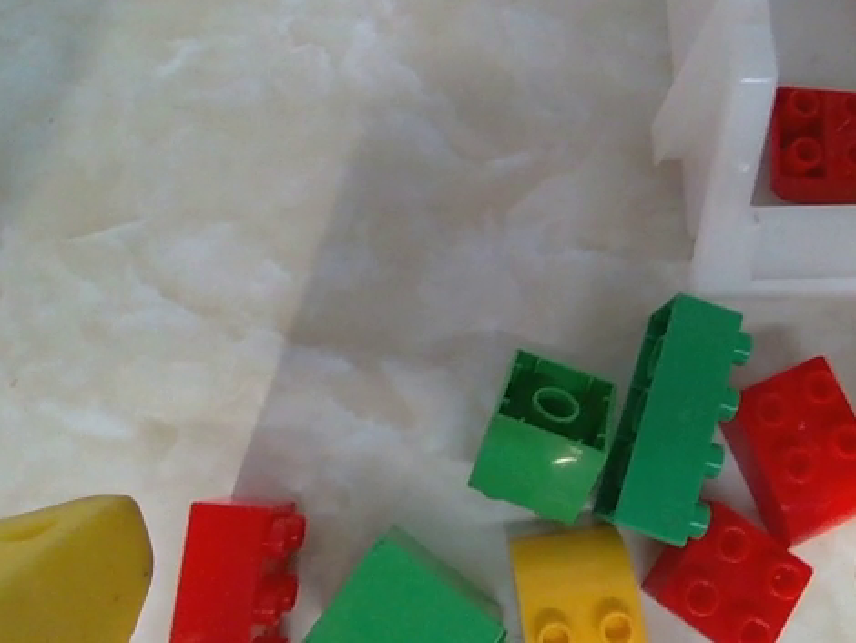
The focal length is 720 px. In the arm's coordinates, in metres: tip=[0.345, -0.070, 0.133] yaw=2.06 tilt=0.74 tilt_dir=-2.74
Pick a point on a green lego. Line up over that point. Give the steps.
Green lego: pixel (540, 461)
Where the gripper would land: (470, 510)
Offset right in the image ≈ 0.017 m
Offset up in the image ≈ 0.013 m
Image right, in the arm's axes = (cos(yaw), sin(yaw)) = (cos(2.06), sin(2.06)) = (-0.470, 0.883)
Image up, in the arm's axes = (-sin(yaw), cos(yaw)) = (-0.883, -0.470)
Move = offset right · image right + offset up · image up = 0.017 · (-0.470, 0.883) + 0.013 · (-0.883, -0.470) = (-0.019, 0.009) m
Target = tip + move = (0.345, -0.070) + (-0.019, 0.009) = (0.326, -0.061) m
Distance to move = √((-0.019)² + 0.009²) = 0.021 m
Already lined up (within 0.02 m)? 0.021 ≥ 0.02, so no
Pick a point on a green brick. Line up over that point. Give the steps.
Green brick: pixel (665, 454)
Where the gripper would land: (470, 510)
Offset right in the image ≈ 0.049 m
Offset up in the image ≈ 0.015 m
Image right, in the arm's axes = (cos(yaw), sin(yaw)) = (cos(2.06), sin(2.06)) = (-0.470, 0.883)
Image up, in the arm's axes = (-sin(yaw), cos(yaw)) = (-0.883, -0.470)
Move = offset right · image right + offset up · image up = 0.049 · (-0.470, 0.883) + 0.015 · (-0.883, -0.470) = (-0.036, 0.036) m
Target = tip + move = (0.345, -0.070) + (-0.036, 0.036) = (0.309, -0.034) m
Distance to move = √((-0.036)² + 0.036²) = 0.051 m
Already lined up (within 0.02 m)? 0.051 ≥ 0.02, so no
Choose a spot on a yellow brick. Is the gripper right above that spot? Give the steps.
Yellow brick: pixel (585, 636)
Where the gripper would land: (470, 510)
Offset right in the image ≈ 0.029 m
Offset up in the image ≈ -0.030 m
Image right, in the arm's axes = (cos(yaw), sin(yaw)) = (cos(2.06), sin(2.06)) = (-0.470, 0.883)
Image up, in the arm's axes = (-sin(yaw), cos(yaw)) = (-0.883, -0.470)
Move = offset right · image right + offset up · image up = 0.029 · (-0.470, 0.883) + (-0.030) · (-0.883, -0.470) = (0.013, 0.040) m
Target = tip + move = (0.345, -0.070) + (0.013, 0.040) = (0.358, -0.030) m
Distance to move = √(0.013² + 0.040²) = 0.042 m
Lined up (within 0.02 m)? 0.042 ≥ 0.02, so no
